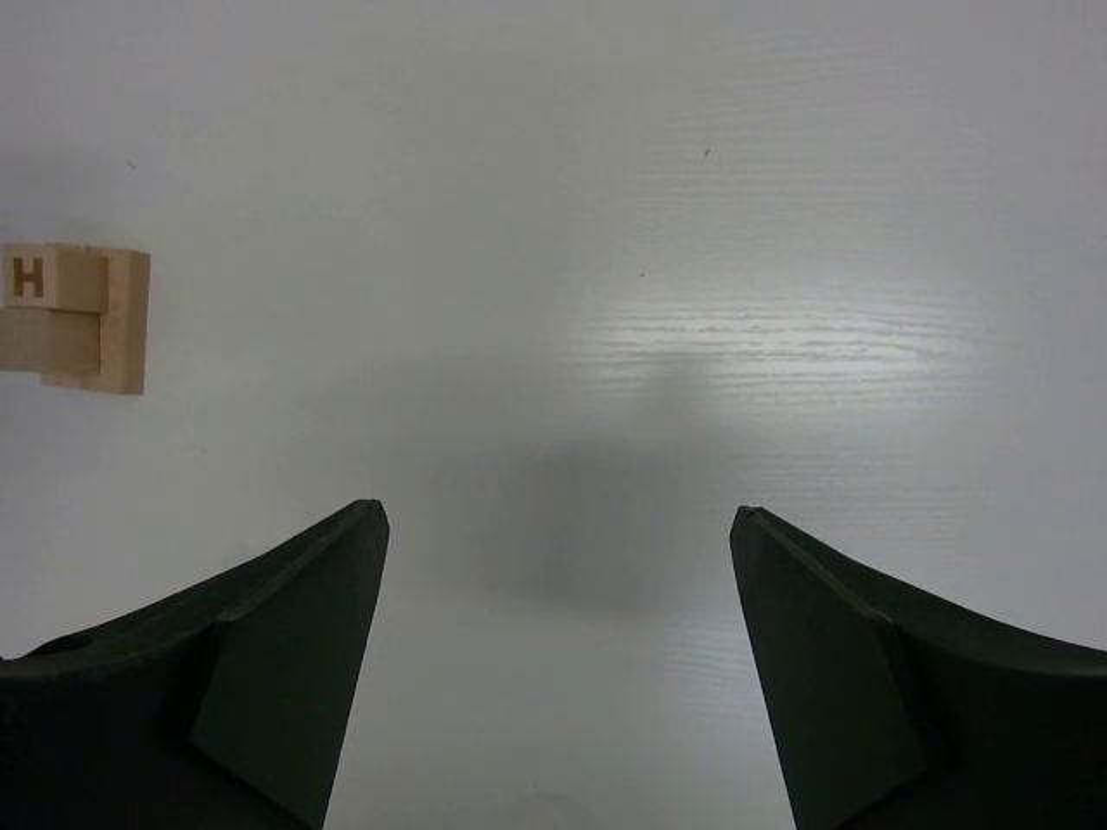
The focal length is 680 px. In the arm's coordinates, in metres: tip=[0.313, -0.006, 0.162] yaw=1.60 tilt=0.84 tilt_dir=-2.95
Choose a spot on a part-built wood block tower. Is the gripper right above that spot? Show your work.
Part-built wood block tower: at (75, 315)
Where the gripper would land: (622, 458)
Offset right in the picture: about -0.265 m
Offset up in the picture: about 0.070 m
Picture right, in the arm's axes = (cos(yaw), sin(yaw)) = (cos(1.60), sin(1.60)) = (-0.029, 1.000)
Picture up, in the arm's axes = (-sin(yaw), cos(yaw)) = (-1.000, -0.029)
Move = offset right * picture right + offset up * picture up = -0.265 * (-0.029, 1.000) + 0.070 * (-1.000, -0.029) = (-0.062, -0.267) m
Goal = tip + move = (0.313, -0.006) + (-0.062, -0.267) = (0.251, -0.273) m
Length of the move = sqrt((-0.062)^2 + (-0.267)^2) = 0.274 m
Lined up (within 0.02 m)? 0.274 >= 0.02, so no
